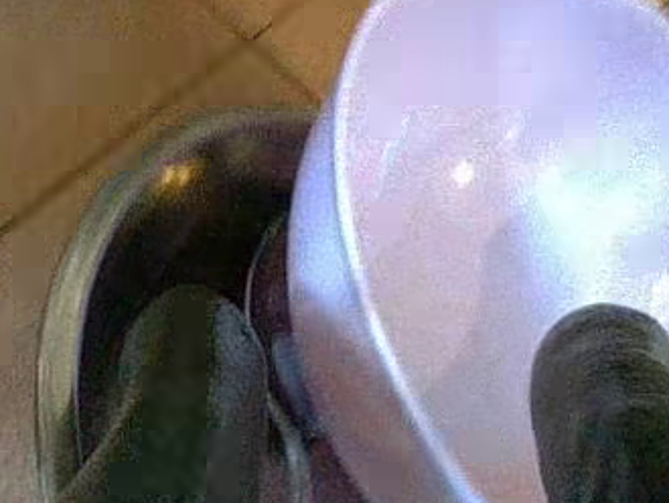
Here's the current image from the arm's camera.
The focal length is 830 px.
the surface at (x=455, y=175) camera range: 8 in.
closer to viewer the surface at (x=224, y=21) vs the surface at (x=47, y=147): The surface at (x=47, y=147).
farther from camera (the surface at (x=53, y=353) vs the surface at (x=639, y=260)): The surface at (x=639, y=260).
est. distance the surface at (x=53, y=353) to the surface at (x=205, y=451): 3 in.
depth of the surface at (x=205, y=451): 3 in.
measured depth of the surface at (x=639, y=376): 3 in.
